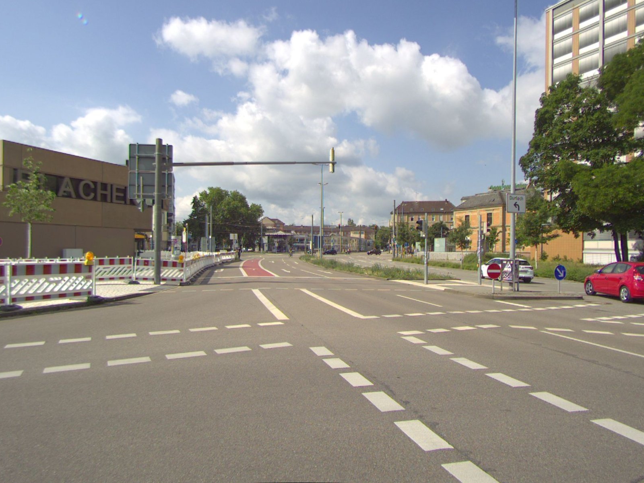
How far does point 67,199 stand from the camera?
2613 cm

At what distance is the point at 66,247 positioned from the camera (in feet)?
83.6

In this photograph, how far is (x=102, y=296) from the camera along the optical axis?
11278 millimetres

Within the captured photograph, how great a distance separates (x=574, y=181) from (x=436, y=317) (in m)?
28.2

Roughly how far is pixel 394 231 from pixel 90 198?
49.6 meters

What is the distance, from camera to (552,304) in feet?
41.6

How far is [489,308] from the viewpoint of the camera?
11.1 metres

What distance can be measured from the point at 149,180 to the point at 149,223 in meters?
16.4

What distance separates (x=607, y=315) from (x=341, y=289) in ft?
25.8

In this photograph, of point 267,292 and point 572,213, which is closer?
point 267,292

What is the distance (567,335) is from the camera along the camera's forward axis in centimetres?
749

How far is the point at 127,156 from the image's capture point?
1730 centimetres

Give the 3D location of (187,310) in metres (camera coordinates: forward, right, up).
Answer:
(9.31, -3.23, -1.59)

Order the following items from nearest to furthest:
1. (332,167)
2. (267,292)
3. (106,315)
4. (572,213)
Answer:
(106,315) → (267,292) → (332,167) → (572,213)

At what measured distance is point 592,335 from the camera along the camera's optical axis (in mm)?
7602

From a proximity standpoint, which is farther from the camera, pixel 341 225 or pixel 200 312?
pixel 341 225

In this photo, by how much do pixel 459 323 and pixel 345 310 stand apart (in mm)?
2617

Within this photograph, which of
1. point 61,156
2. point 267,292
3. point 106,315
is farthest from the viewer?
point 61,156

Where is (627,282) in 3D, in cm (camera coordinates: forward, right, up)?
(1451, 1072, -139)

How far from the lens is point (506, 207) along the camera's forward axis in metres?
16.5

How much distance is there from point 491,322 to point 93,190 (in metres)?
28.5

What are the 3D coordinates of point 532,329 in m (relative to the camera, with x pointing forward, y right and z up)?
(8.04, 4.15, -1.68)

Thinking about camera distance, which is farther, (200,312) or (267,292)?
(267,292)
